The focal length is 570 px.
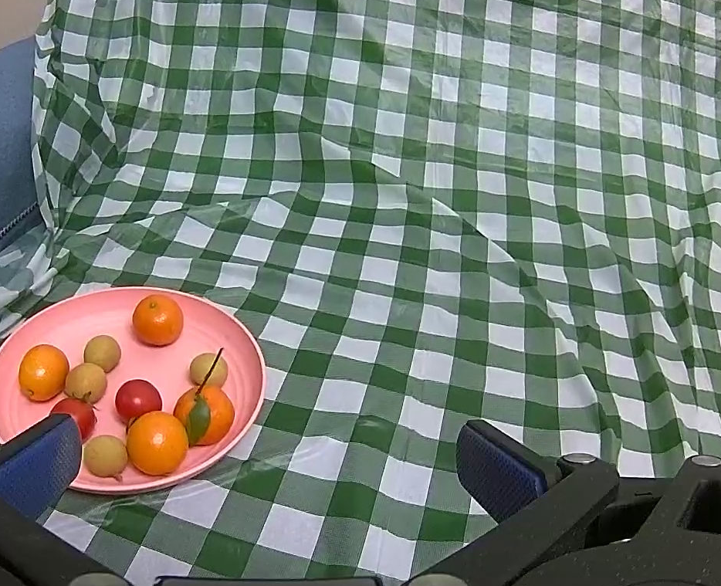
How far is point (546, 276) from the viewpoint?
557mm

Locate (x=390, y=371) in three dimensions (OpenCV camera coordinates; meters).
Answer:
(0.023, 0.059, 0.435)

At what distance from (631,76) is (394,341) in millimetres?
484

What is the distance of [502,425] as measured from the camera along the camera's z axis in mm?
405

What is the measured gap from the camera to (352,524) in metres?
0.320

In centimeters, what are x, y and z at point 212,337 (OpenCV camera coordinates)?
(-11.0, 3.4, 42.3)

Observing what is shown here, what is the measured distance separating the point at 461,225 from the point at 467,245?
32 mm

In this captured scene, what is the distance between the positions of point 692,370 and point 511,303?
0.189m

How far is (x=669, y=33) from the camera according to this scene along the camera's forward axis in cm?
62.9

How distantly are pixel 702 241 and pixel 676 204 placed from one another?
0.065 m

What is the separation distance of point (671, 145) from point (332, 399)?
539 millimetres

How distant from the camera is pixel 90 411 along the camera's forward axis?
1.090 ft

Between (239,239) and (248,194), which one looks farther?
(248,194)

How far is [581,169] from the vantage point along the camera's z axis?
0.637m

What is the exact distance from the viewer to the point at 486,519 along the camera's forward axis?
333 mm

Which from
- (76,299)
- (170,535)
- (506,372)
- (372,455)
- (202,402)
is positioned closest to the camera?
(170,535)

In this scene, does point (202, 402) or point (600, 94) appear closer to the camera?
point (202, 402)

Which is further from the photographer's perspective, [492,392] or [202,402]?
[492,392]

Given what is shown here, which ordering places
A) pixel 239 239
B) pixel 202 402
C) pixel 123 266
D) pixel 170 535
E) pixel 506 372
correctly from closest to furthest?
pixel 170 535, pixel 202 402, pixel 506 372, pixel 123 266, pixel 239 239

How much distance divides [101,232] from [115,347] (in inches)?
7.38

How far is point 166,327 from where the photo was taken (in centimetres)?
40.8

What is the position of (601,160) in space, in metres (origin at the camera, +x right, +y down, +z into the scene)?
(0.293, -0.155, 0.638)

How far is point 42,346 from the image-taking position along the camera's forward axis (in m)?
0.355
